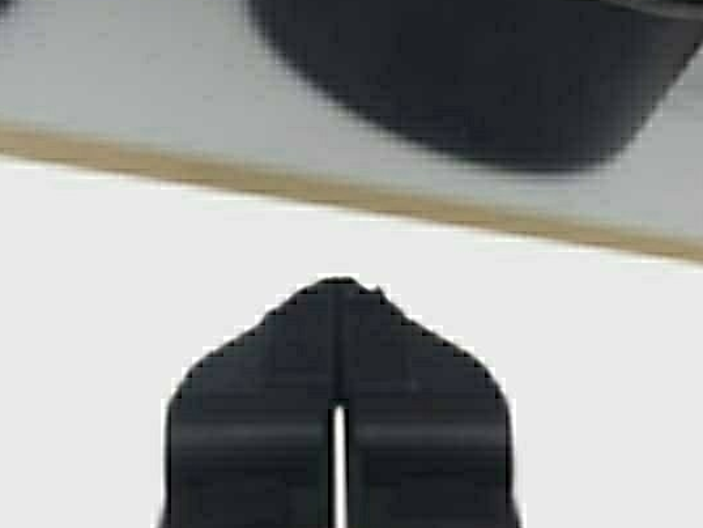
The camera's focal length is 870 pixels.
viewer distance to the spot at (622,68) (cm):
37.2
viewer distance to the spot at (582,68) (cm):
36.7
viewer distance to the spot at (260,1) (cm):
42.6
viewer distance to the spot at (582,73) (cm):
36.8
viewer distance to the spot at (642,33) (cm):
36.8
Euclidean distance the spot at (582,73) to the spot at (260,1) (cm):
16.0
